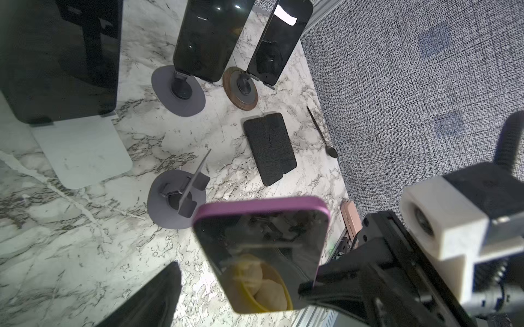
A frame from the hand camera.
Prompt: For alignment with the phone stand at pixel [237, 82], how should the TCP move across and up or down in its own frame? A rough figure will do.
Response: left by 6 cm and up by 6 cm

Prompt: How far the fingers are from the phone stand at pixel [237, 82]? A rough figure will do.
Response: roughly 38 cm

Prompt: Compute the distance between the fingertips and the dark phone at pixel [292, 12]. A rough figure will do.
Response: roughly 37 cm

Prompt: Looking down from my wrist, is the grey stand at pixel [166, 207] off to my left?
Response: yes

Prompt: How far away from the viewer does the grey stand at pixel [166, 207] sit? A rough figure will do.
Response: roughly 26 cm

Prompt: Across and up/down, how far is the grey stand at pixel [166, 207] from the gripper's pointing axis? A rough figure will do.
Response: left by 15 cm and down by 8 cm

